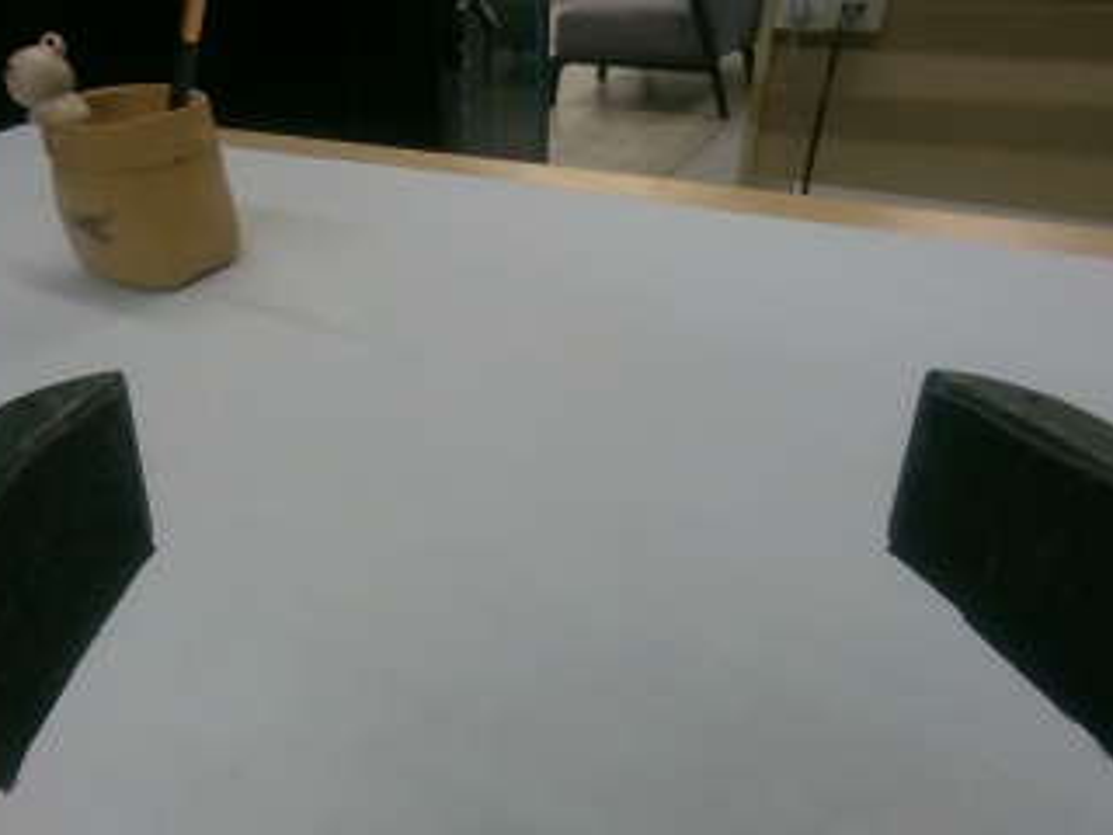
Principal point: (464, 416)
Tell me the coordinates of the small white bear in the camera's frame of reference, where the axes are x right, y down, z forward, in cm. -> [-18.1, -14.7, 32.0]
